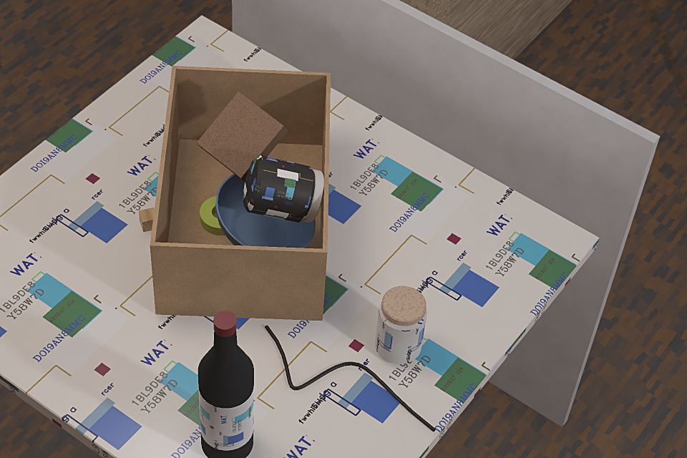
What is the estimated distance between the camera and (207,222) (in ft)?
7.494

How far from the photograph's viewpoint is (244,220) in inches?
88.20

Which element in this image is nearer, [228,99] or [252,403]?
[252,403]

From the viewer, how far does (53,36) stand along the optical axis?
3.611 metres

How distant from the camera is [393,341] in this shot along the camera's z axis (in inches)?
82.86

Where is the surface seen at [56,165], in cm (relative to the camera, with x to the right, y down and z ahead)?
(-48.5, -10.7, 237.6)

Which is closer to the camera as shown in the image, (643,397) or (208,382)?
(208,382)

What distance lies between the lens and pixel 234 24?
277.0cm

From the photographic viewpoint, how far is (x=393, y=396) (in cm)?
211.1

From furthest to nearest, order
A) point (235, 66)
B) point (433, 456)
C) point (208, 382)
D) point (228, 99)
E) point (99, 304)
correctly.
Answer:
point (433, 456) > point (235, 66) > point (228, 99) > point (99, 304) > point (208, 382)

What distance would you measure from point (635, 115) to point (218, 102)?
151.5 cm

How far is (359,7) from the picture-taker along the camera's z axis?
251.0 cm

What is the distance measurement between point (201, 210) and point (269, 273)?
249 mm

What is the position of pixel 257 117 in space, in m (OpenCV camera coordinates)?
(-0.135, -0.176, 2.208)

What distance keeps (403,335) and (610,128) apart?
52.7cm

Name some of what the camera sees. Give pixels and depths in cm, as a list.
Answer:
- bottle [226, 393]: 188.3 cm
- cube [147, 219]: 227.8 cm

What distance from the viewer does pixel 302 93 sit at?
2.339m

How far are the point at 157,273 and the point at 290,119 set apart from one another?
421mm
